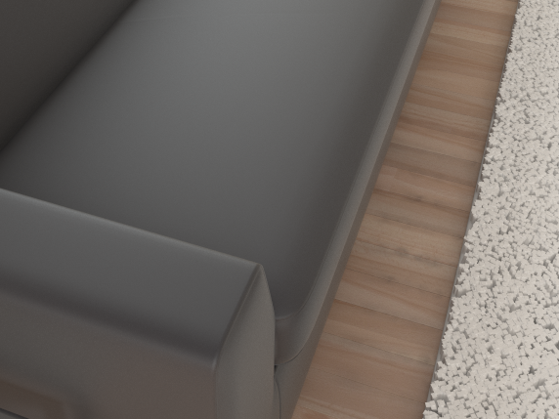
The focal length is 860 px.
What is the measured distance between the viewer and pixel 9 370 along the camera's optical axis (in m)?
1.13

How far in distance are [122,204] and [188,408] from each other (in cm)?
42

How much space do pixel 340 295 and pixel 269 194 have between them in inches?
20.9

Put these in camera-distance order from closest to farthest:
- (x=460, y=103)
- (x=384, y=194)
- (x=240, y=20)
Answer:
(x=240, y=20) → (x=384, y=194) → (x=460, y=103)

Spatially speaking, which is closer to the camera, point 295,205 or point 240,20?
point 295,205

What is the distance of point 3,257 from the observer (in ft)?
3.43

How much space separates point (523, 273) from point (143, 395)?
1043 millimetres

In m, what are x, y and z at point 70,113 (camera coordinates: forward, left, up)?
(1.49, 0.37, 0.17)

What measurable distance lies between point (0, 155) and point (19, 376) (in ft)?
1.42

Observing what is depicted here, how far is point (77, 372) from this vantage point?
107cm

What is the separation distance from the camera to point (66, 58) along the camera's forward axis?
5.09 feet

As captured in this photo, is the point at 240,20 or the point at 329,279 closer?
the point at 329,279

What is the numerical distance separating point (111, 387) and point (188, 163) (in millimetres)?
452

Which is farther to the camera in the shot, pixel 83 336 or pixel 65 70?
pixel 65 70

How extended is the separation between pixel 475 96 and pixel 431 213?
0.47m

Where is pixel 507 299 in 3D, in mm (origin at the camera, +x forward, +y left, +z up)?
(1805, -458, -176)

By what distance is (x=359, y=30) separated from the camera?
1.69 meters

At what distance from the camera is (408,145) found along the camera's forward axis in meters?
2.17

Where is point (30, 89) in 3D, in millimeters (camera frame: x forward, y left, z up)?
(1469, 433, 207)

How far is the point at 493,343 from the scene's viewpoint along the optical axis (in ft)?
5.69

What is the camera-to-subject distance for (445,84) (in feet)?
7.68

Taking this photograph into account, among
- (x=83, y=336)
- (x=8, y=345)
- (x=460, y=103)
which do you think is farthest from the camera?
(x=460, y=103)

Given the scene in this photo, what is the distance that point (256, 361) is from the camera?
111 centimetres
